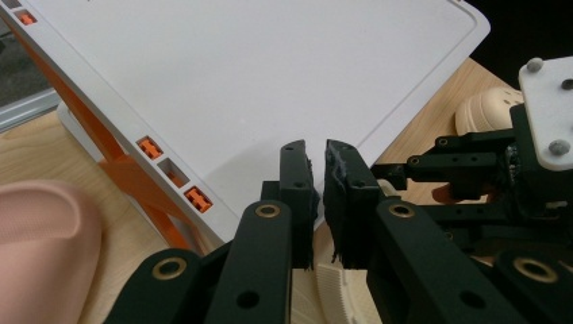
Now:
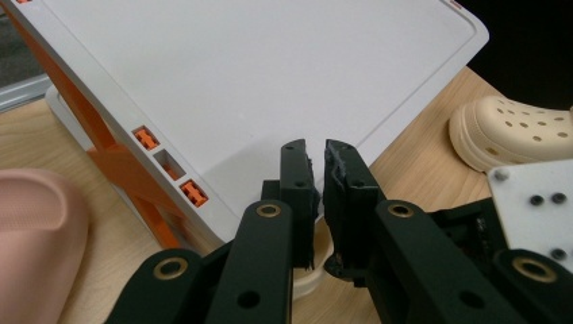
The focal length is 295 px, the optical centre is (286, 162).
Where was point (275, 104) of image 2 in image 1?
[274, 108]
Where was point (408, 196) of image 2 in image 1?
[416, 192]
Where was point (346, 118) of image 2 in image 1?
[346, 118]
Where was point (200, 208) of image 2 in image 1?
[205, 214]
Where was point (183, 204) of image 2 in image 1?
[188, 210]
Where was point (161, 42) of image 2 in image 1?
[162, 53]
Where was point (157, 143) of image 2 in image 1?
[161, 152]
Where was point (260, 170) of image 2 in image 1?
[261, 173]
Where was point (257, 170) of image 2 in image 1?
[258, 173]
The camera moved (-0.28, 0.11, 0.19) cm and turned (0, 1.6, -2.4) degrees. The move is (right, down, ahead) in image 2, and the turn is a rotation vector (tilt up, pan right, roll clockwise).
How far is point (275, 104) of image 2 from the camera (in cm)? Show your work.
Match in image 1: (274, 108)
Lens distortion: small
Without the rotation = (274, 108) rotated by (0, -1.6, 2.4) degrees = (268, 107)
Parallax in x = 268 − 275 = -7 px, too small to triangulate
Depth by eye ≈ 12.7 cm
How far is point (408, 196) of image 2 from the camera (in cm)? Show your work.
Match in image 1: (416, 192)
Lens distortion: small
Without the rotation = (416, 192) rotated by (0, -1.6, 2.4) degrees = (405, 197)
Parallax in x = 405 − 408 = -3 px, too small to triangulate
Depth by eye ≈ 33.6 cm
